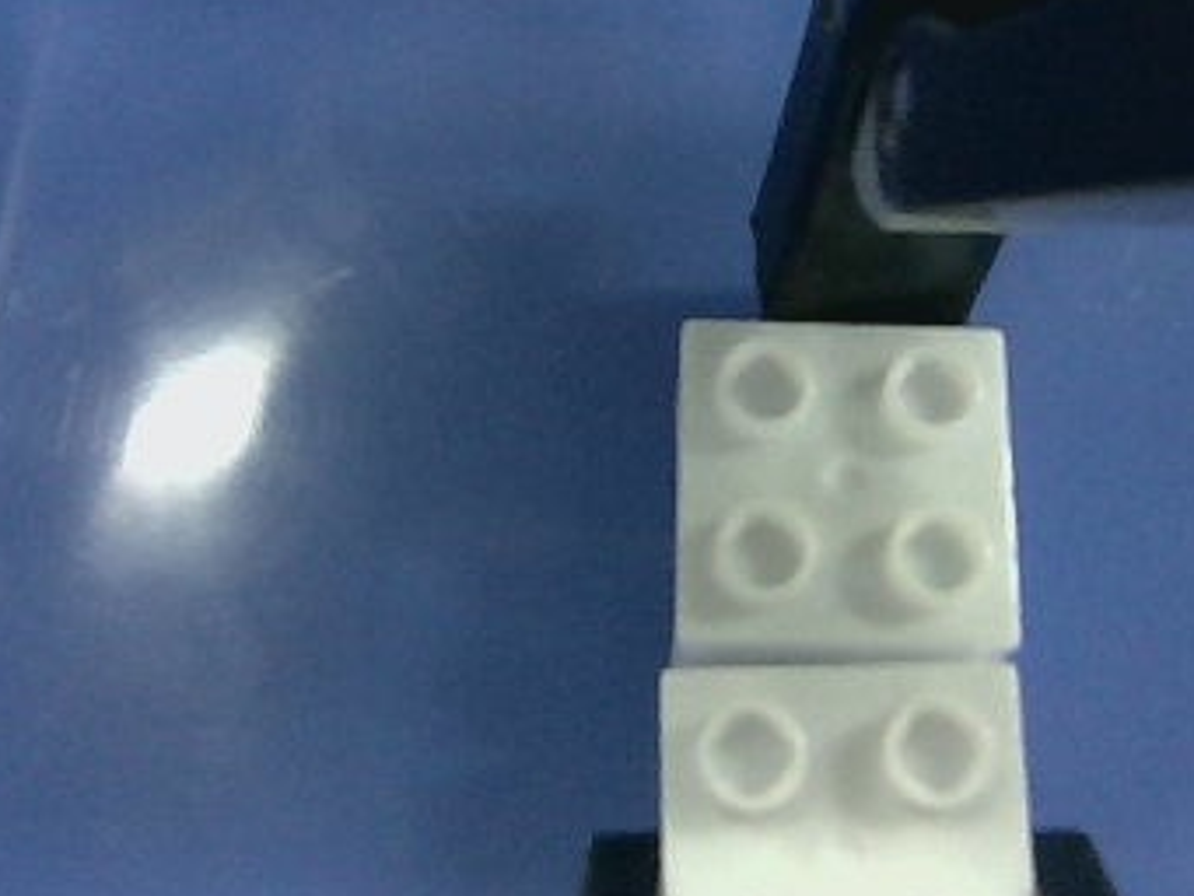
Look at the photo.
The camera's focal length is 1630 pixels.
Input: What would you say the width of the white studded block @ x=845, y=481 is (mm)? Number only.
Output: 31
